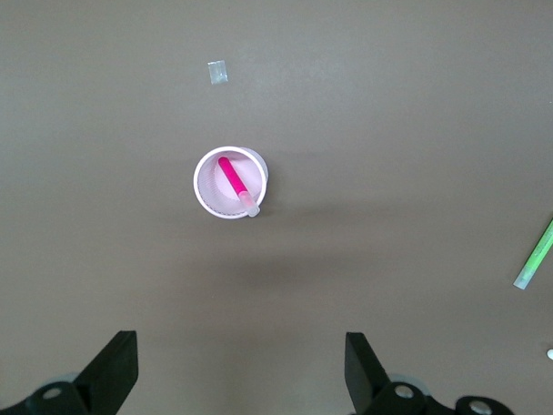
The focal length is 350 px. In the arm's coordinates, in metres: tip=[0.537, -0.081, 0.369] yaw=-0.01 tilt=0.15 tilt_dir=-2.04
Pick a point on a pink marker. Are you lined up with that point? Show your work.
Pink marker: at (242, 193)
Spot straight below the gripper: (274, 193)
Offset right in the image ≈ -0.036 m
Offset up in the image ≈ 0.016 m
Image right, in the arm's axes = (cos(yaw), sin(yaw)) = (cos(-0.01), sin(-0.01)) = (1.000, -0.010)
Image up, in the arm's axes = (-sin(yaw), cos(yaw)) = (0.010, 1.000)
Move = offset right · image right + offset up · image up = -0.036 · (1.000, -0.010) + 0.016 · (0.010, 1.000) = (-0.036, 0.016) m
Goal = tip + move = (0.537, -0.081) + (-0.036, 0.016) = (0.501, -0.065) m
Length of the move = √((-0.036)² + 0.016²) = 0.039 m
Lined up (within 0.02 m)? 0.039 ≥ 0.02, so no
